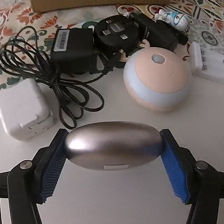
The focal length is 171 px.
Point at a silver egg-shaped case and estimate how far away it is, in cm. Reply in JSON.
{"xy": [114, 145], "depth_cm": 9.0}
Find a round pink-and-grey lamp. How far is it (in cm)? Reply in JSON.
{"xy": [157, 80], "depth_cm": 14.7}
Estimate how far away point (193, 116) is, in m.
0.165
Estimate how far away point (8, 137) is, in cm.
13.8
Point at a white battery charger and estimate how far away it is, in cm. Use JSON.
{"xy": [215, 65], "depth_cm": 20.0}
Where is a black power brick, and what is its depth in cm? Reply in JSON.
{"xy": [72, 48], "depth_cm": 15.6}
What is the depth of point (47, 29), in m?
0.218
